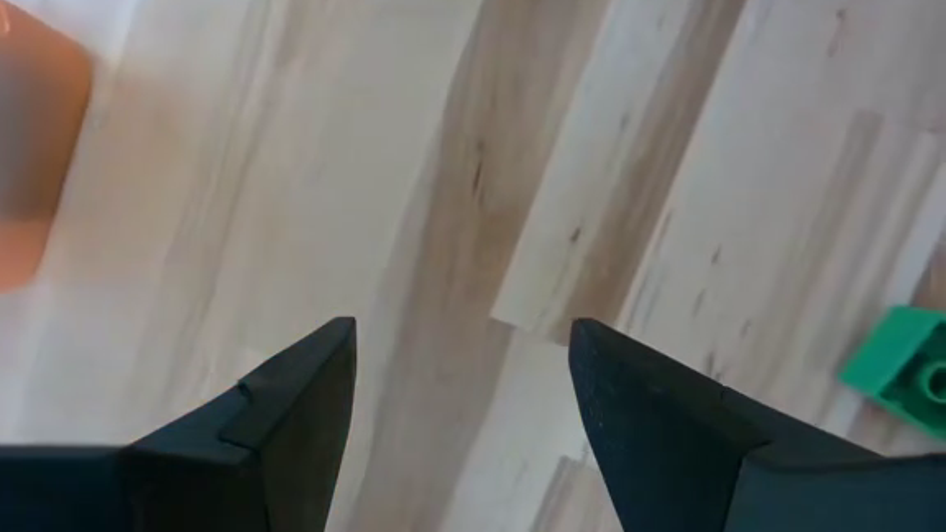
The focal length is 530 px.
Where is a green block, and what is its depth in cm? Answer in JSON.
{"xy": [905, 362], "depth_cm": 16.1}
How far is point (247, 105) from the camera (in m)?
0.211
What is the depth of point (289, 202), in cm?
21.1
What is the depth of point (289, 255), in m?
0.213
